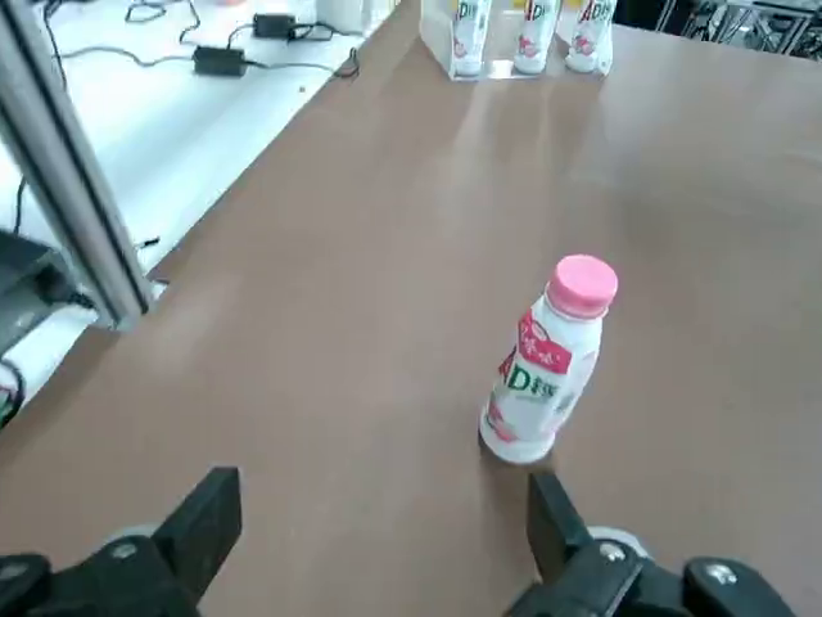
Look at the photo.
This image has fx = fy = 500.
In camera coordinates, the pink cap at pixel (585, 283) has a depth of 0.30 m.
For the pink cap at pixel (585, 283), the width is 0.04 m.
